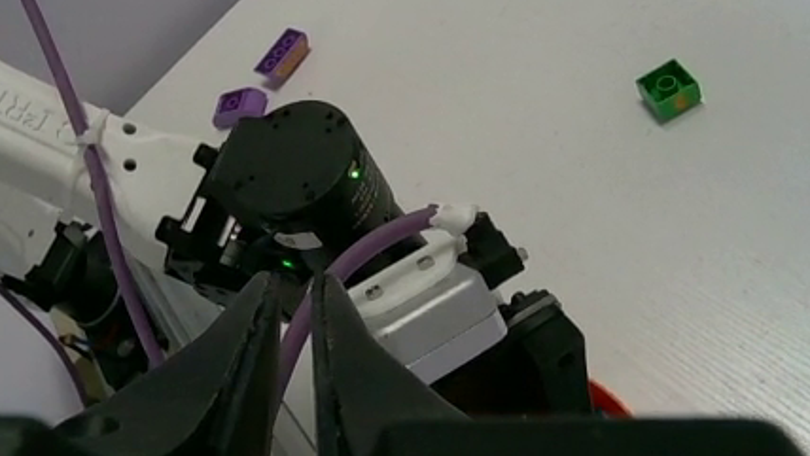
how far away is the purple lego near (288,50) from the camera in this shot
Options: 0.387 metres | 1.674 metres | 3.483 metres | 0.805 metres
0.805 metres

Grasp planning: width of the green lego near (667,87)?
Options: 0.039 metres | 0.331 metres | 0.162 metres | 0.080 metres
0.039 metres

Distance of the green lego near (667,87) from the lens?
Options: 0.345 metres | 0.544 metres
0.544 metres

